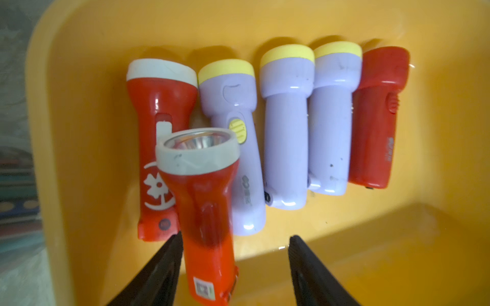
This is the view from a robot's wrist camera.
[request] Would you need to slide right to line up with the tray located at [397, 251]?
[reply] yes
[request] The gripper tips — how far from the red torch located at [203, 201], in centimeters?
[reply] 3.2 cm
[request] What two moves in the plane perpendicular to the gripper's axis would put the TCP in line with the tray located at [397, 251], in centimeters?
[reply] 17.9 cm to the right, 9.5 cm down
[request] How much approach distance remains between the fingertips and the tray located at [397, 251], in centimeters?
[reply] 5.9 cm
